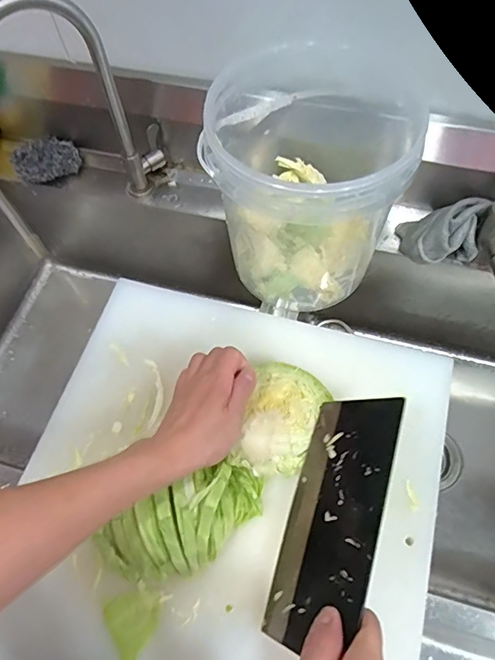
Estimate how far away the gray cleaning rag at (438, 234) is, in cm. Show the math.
Edge pixels: (399, 251), (494, 202)
True size ≈ 14.2 cm
Apparent size = √((494 - 399)² + (251 - 202)²) = 107 px
Focal length ≈ 470 px
Distance from the camera = focal length · true size / apparent size = 470 · 14.2 / 107 = 62.4 cm
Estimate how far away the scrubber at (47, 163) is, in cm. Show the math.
Edge pixels: (12, 166), (81, 155)
True size ≈ 11.0 cm
Apparent size = √((81 - 12)² + (166 - 155)²) = 70 px
Distance from the camera = focal length · true size / apparent size = 470 · 11.0 / 70 = 73.9 cm
